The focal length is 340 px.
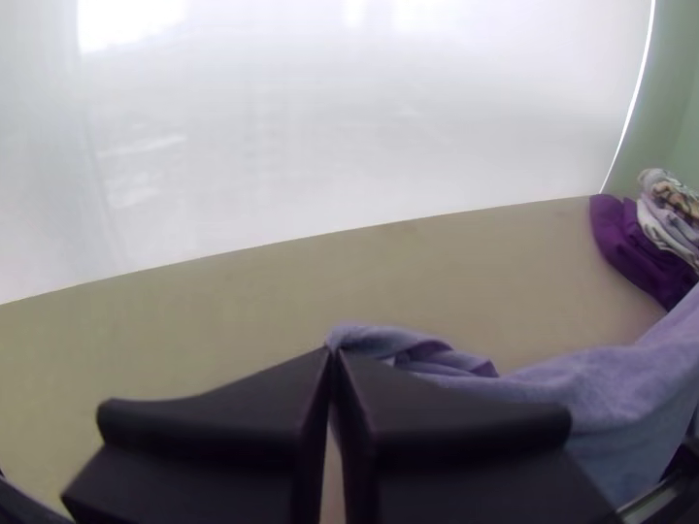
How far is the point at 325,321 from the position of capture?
0.26m

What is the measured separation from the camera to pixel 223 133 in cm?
33.3

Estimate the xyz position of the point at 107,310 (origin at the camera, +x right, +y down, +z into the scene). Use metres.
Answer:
(-0.205, 0.040, 0.229)

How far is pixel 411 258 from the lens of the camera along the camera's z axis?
0.33 meters

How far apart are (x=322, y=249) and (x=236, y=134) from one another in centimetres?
16.6

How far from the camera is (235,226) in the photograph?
1.350ft

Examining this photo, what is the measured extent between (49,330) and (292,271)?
0.770ft

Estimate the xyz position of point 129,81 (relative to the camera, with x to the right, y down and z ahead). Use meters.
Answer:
(-0.217, -0.185, 0.246)

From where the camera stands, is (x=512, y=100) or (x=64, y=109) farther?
(x=512, y=100)

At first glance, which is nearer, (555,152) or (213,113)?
(213,113)

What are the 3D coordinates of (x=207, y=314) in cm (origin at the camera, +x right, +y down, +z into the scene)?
(-11.1, 4.1, 24.4)

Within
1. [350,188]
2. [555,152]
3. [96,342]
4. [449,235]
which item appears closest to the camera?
[96,342]

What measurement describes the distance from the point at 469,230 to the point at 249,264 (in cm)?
25.1

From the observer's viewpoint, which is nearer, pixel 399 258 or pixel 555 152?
pixel 399 258

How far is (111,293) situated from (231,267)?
0.12 metres

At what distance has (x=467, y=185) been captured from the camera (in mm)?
551

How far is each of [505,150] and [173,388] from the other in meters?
0.60

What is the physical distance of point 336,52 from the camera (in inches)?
12.83

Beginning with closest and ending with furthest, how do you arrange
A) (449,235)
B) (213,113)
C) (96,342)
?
1. (96,342)
2. (213,113)
3. (449,235)

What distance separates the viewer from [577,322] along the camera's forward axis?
0.28 m

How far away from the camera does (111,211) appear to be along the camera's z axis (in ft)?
1.05

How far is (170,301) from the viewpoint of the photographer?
248 mm

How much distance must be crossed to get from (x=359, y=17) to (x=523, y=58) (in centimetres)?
30.9
